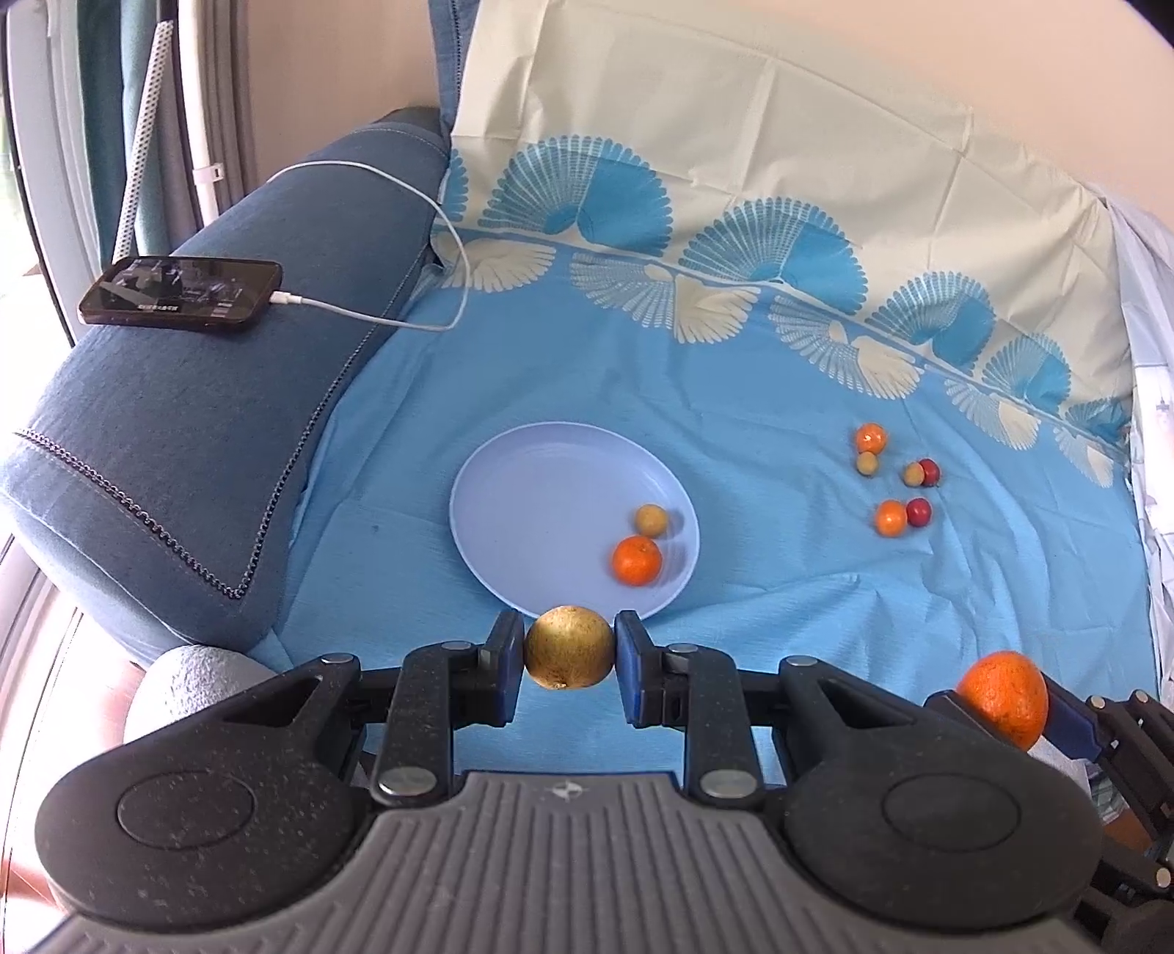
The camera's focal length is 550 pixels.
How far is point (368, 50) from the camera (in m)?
0.639
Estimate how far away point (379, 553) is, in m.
0.383
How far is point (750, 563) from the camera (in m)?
0.438
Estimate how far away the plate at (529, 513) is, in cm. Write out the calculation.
True span ≈ 19.5 cm
Edges: (448, 513), (698, 528)
Span in the image = √((698 − 448)² + (528 − 513)²) = 250 px
Depth = focal length × true span ÷ span in the image = 550 × 19.5 ÷ 250 = 42.9 cm
